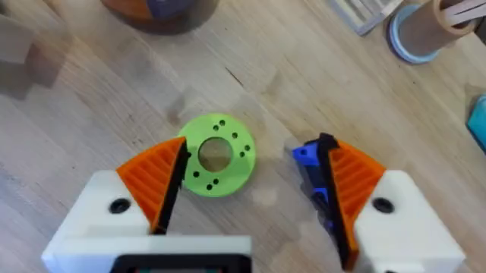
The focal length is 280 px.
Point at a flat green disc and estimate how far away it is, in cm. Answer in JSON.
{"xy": [216, 155], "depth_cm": 30.5}
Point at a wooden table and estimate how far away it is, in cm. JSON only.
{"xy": [77, 99], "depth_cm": 28.5}
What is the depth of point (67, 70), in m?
0.286
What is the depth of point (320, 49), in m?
0.352
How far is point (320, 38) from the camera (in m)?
0.353
